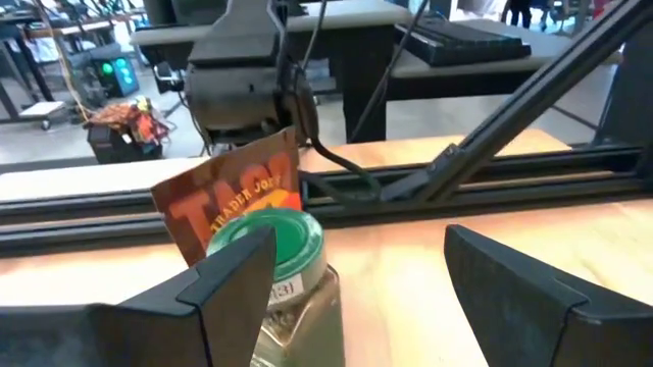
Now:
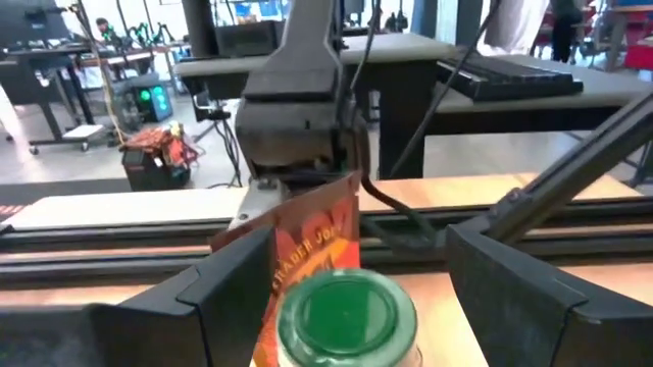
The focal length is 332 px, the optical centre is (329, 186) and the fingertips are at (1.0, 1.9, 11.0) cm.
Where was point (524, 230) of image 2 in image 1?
[459, 183]
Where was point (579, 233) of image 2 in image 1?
[510, 184]
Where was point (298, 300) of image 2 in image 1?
[230, 233]
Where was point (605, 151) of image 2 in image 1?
[525, 106]
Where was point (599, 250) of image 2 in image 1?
[527, 197]
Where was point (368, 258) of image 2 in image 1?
[320, 213]
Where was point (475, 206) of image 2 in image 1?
[421, 164]
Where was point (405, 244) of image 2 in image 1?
[354, 199]
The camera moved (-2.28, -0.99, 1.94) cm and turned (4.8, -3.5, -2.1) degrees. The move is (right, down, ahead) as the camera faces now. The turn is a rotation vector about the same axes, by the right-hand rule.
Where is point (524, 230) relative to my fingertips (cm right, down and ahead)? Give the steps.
Same point in image 1: (459, 183)
Lens distortion: small
With the camera's turn undone = (459, 183) rotated by (-4.8, 3.5, 2.1) degrees = (483, 216)
Disparity in x = 483 − 524 = -41 px
Pixels from centre = 483 − 329 = 154 px
Depth = (focal length × move right − pixels from centre × move ahead) ÷ disparity = (332 × (-2.28) − 154 × 1.94) ÷ (-41) = (-756.96 − 298.76) ÷ (-41) = -1055.72 ÷ (-41) = 25.7 cm
Right of the camera ≈ 15.4 cm
Down from the camera ≈ 3.5 cm
Offset = (right, down, depth) − fingertips = (15.4, 3.5, 25.7) − (1.0, 1.9, 11.0) = (14.4, 1.6, 14.7) cm
Is that point where the fingertips would close? no
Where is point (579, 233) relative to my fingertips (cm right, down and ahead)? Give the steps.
Same point in image 1: (510, 184)
Lens distortion: small
With the camera's turn undone = (510, 184) rotated by (-4.8, 3.5, 2.1) degrees = (537, 220)
Disparity in x = 537 − 579 = -42 px
Pixels from centre = 537 − 329 = 208 px
Depth = (focal length × move right − pixels from centre × move ahead) ÷ disparity = (332 × (-2.28) − 208 × 1.94) ÷ (-42) = (-756.96 − 403.52) ÷ (-42) = -1160.48 ÷ (-42) = 27.6 cm
Right of the camera ≈ 21.1 cm
Down from the camera ≈ 4.0 cm
Offset = (right, down, depth) − fingertips = (21.1, 4.0, 27.6) − (1.0, 1.9, 11.0) = (20.1, 2.1, 16.6) cm
Is that point where the fingertips would close? no
